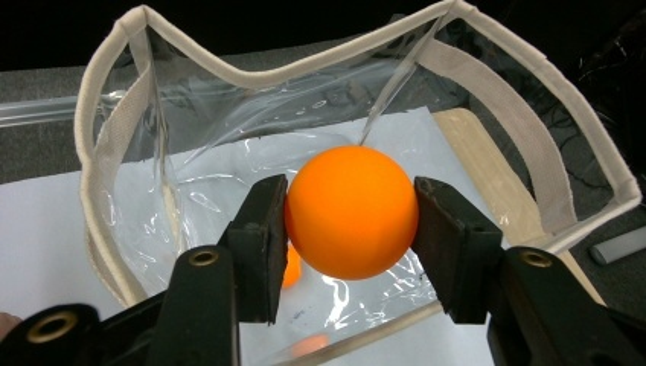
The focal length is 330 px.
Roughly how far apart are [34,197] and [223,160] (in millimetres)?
177

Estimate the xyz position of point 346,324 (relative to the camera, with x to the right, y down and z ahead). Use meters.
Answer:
(0.023, 0.135, 0.315)

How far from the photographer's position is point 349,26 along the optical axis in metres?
1.115

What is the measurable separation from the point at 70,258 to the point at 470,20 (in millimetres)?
383

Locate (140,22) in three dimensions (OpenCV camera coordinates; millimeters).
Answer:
(-93, -82, 169)

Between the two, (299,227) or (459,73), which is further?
(459,73)

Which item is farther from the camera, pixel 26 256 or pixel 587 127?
pixel 26 256

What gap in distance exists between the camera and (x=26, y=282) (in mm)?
280

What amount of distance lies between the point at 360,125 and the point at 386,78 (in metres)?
0.123

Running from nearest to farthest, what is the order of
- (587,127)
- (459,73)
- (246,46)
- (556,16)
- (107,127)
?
(107,127) < (587,127) < (459,73) < (246,46) < (556,16)

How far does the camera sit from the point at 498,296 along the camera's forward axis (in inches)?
2.75

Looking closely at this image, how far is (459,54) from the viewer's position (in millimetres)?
257

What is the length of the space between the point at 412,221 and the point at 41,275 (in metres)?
0.338

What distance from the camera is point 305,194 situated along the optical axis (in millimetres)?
90

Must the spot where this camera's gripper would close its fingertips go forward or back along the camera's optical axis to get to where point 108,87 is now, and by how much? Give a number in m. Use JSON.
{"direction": "forward", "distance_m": 0.061}

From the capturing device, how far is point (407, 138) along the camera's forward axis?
43.9 centimetres

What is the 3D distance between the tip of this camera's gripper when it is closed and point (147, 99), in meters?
0.159

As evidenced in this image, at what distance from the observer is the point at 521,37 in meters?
1.209

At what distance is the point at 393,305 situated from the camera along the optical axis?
1.090 feet

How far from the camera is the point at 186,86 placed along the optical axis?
9.13 inches

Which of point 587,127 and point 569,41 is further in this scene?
point 569,41

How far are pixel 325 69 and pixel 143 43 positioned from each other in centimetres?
11.1

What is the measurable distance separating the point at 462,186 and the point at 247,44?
862 mm

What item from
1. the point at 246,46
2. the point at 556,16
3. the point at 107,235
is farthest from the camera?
the point at 556,16

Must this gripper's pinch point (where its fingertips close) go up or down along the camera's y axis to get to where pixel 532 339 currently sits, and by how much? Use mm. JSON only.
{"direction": "down", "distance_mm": 19}

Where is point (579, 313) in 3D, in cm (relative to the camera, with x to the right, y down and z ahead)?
(4.2, 2.1, 5.3)

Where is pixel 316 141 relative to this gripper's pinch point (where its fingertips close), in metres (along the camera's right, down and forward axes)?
(-0.016, -0.057, 0.291)
